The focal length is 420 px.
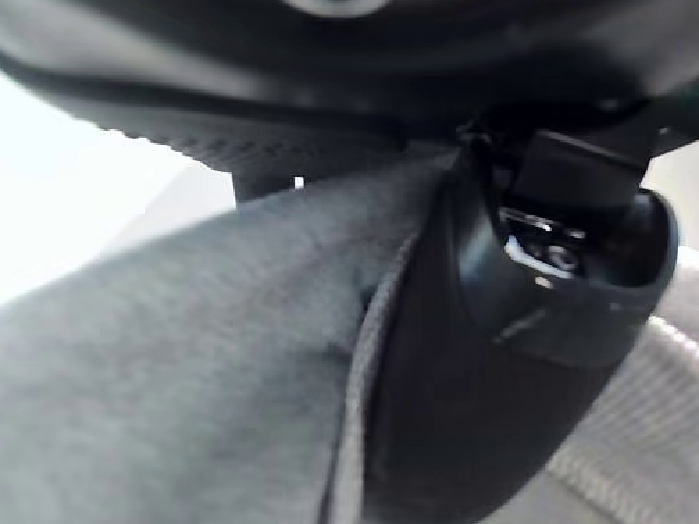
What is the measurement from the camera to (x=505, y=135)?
62 mm

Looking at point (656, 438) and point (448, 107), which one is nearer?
point (448, 107)

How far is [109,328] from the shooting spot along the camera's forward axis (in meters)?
0.068

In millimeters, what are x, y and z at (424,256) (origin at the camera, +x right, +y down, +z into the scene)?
(13, -1, 70)

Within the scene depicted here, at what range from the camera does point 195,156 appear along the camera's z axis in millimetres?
76

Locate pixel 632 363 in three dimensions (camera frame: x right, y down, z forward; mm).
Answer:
(60, 22, 85)

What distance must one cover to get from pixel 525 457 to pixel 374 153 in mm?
60

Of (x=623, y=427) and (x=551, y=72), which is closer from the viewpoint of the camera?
(x=551, y=72)

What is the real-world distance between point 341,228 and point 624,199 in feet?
0.154

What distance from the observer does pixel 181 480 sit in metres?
0.065

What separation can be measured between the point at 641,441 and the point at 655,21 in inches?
3.20

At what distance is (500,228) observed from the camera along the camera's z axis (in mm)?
59

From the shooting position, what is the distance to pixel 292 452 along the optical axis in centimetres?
7.3

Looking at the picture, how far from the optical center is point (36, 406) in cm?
6.2

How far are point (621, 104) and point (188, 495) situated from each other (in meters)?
0.087

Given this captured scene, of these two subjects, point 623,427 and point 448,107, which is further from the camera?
point 623,427

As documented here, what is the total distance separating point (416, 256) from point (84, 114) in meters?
0.056

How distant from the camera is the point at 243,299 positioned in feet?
0.240

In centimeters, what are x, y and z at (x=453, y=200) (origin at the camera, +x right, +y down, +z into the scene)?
(1.7, -1.0, 6.7)

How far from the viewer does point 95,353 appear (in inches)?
2.61

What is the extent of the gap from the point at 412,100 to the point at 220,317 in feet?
0.151
